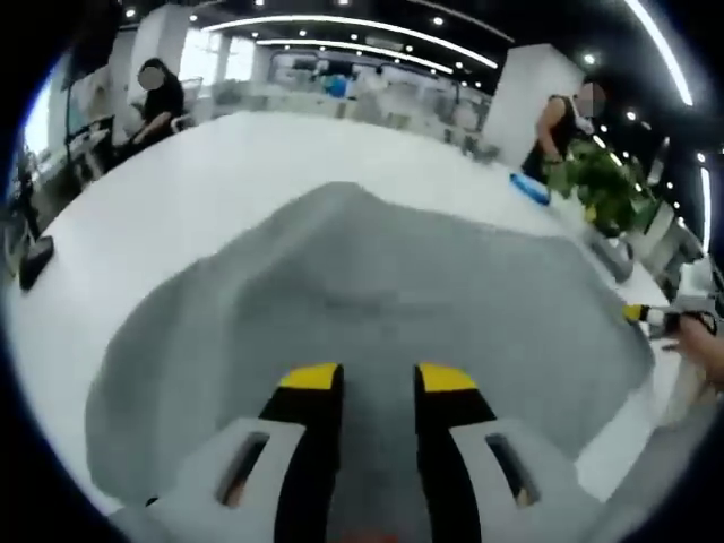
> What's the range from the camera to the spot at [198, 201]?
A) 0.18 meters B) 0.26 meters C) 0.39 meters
B)
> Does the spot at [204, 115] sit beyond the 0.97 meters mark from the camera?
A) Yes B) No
A)
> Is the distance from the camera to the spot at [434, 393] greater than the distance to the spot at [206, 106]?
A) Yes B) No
B)
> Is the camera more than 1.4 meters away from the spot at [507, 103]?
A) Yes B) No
A)
